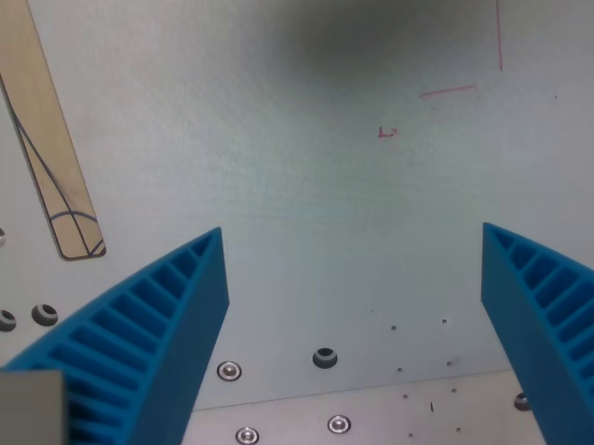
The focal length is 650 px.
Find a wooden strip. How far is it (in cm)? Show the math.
Position in the image: (49, 134)
Opposite edges: (9, 106), (55, 92)
Size in pixels = √((55 − 9)² + (106 − 92)²) = 48 px
Real size ≈ 2.5 cm
Depth = focal length × real size / size in pixels = 650 × 2.5 / 48 = 33.9 cm
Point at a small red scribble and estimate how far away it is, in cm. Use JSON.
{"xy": [388, 131], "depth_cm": 34.0}
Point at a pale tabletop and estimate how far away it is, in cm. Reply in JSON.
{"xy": [322, 198], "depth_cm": 35.5}
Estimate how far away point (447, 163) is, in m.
0.348
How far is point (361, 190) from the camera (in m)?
0.353
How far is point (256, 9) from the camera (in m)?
0.314
